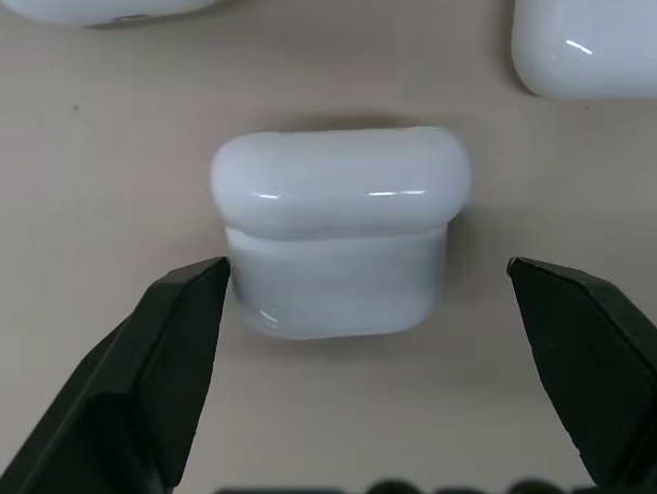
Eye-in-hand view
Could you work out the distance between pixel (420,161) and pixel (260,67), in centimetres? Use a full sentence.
Going straight from pixel (420,161) to pixel (260,67) covers 4.3 centimetres.
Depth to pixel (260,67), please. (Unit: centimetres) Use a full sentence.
Relative to the camera, pixel (260,67) sits at a depth of 9.3 centimetres.
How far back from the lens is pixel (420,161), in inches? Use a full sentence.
The estimated depth of pixel (420,161) from the camera is 3.1 inches.
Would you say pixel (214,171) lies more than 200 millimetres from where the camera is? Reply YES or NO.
NO
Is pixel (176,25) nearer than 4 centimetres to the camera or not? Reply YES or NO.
NO
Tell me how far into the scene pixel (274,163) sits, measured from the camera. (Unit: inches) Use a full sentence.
In camera coordinates, pixel (274,163) has a depth of 3.1 inches.
